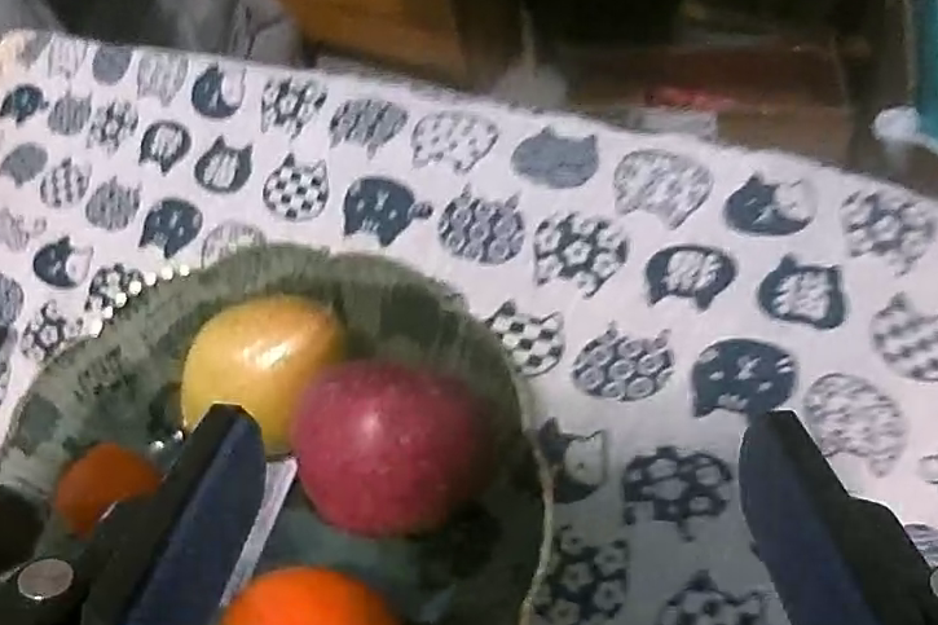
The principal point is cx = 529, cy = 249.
> Determine the 3D coordinates of the red apple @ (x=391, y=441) in the camera frame, defined as x right, y down, z forward, and express them in centimetres.
(-3.4, 7.2, 25.1)
